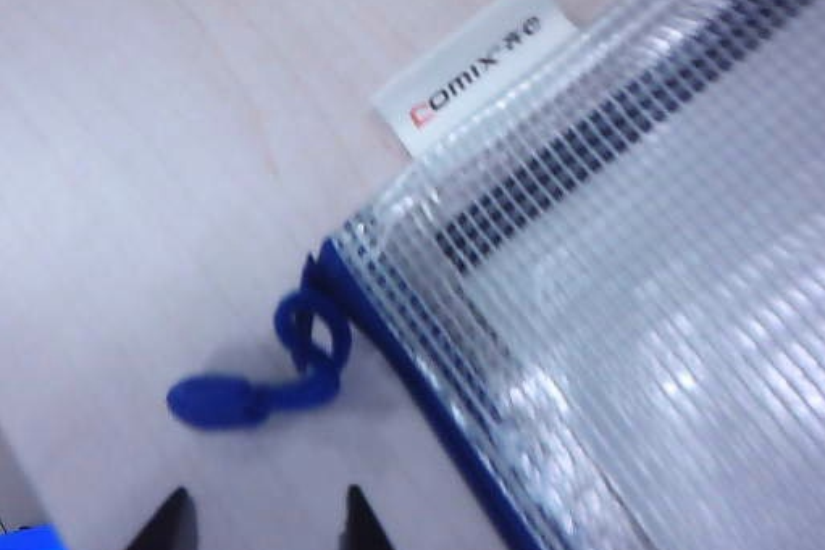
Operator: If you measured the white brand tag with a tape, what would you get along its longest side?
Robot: 4.3 cm
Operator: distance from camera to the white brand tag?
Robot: 15.9 cm
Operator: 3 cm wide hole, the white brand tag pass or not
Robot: Yes
